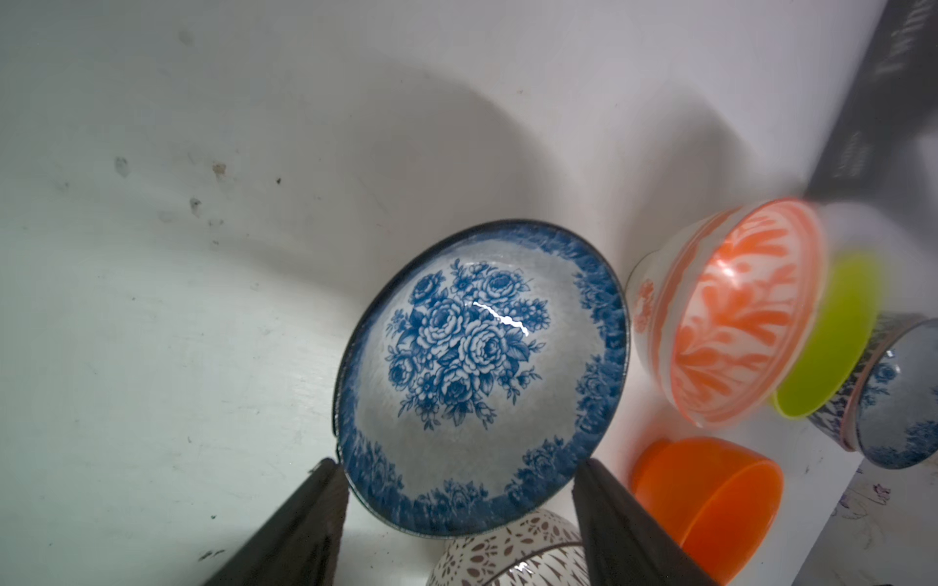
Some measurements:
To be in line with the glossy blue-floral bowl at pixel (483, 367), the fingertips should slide 0.010 meters right.
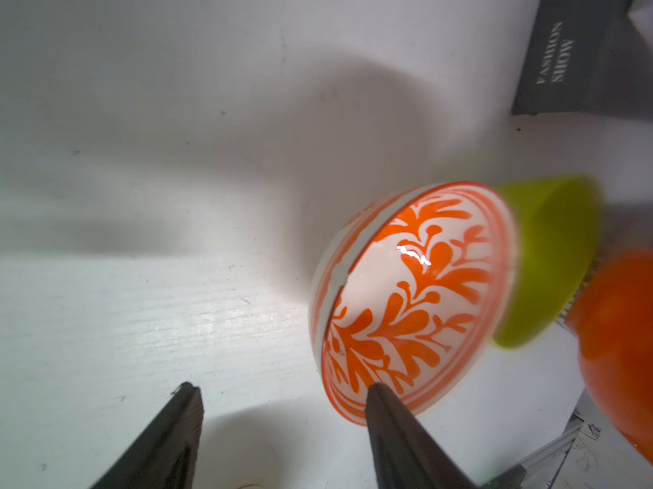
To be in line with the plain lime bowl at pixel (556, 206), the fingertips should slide 0.179 meters right.
